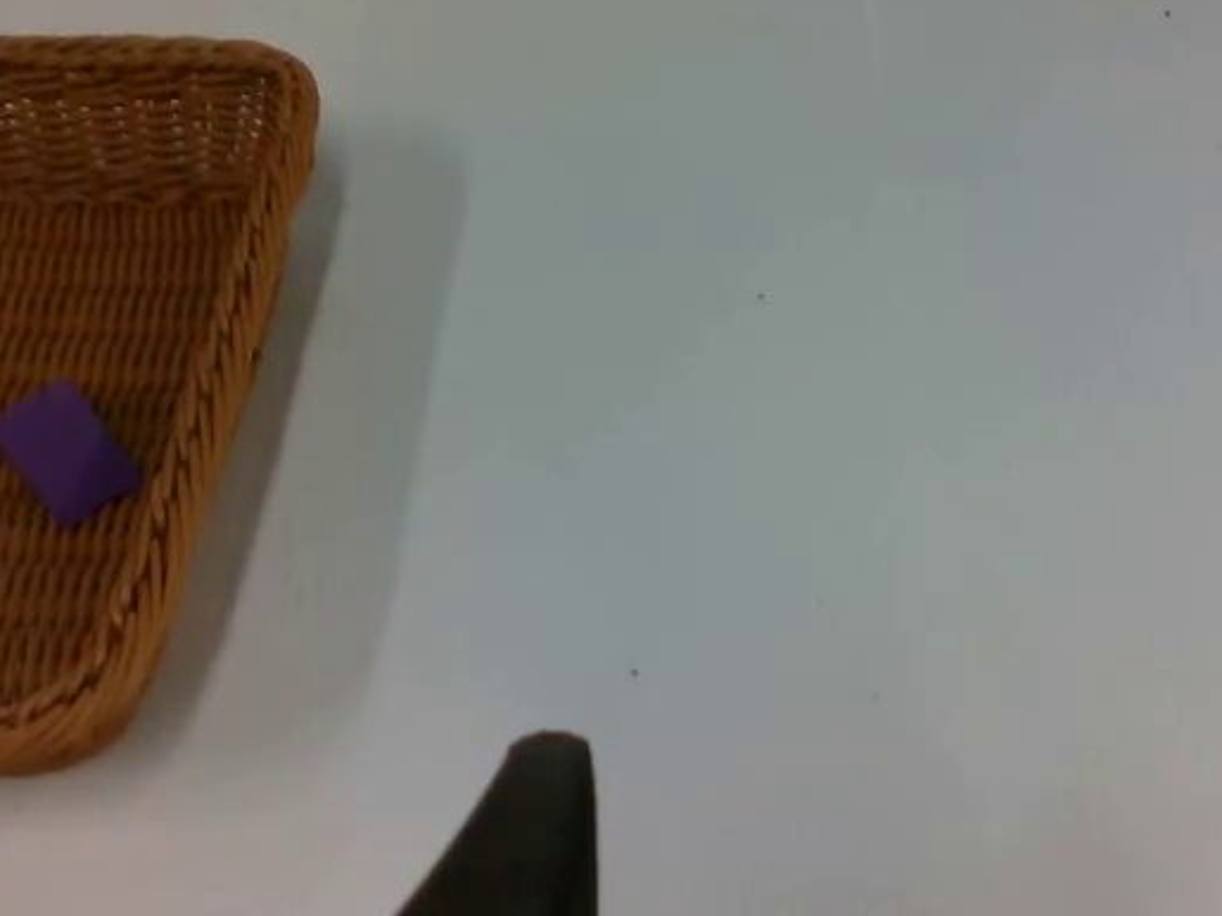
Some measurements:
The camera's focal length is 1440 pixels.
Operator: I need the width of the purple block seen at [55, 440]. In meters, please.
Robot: The purple block seen at [55, 440]: about 0.030 meters.
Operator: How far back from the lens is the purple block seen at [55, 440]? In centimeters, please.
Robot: The purple block seen at [55, 440] sits about 47.1 centimeters away.
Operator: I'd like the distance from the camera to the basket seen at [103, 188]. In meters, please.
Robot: Approximately 0.584 meters.
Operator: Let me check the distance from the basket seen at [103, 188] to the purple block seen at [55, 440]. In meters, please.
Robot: My estimate is 0.154 meters.
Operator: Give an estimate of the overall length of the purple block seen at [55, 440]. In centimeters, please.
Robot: Probably 4.3 centimeters.
